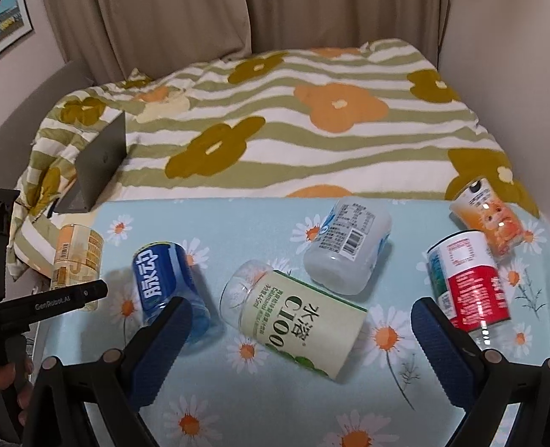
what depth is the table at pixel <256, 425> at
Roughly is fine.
0.18 m
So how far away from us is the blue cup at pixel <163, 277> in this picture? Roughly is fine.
0.22 m
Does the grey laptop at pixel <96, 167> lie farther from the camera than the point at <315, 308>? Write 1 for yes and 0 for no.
1
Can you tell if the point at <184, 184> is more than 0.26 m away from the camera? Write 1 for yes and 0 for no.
1
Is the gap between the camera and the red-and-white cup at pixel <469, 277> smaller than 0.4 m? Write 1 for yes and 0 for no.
1
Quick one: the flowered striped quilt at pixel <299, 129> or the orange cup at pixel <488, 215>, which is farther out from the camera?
the flowered striped quilt
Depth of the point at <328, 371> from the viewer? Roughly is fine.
0.16 m
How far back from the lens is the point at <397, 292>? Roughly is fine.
0.23 m
